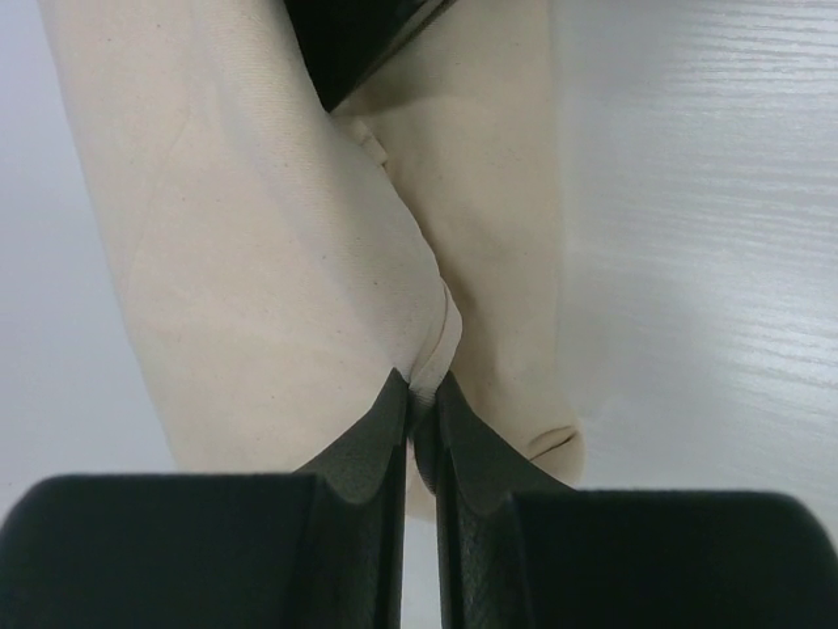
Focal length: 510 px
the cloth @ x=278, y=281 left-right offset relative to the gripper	0.06m to the left
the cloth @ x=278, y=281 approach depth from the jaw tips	0.06m
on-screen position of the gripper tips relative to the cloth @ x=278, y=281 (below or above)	below
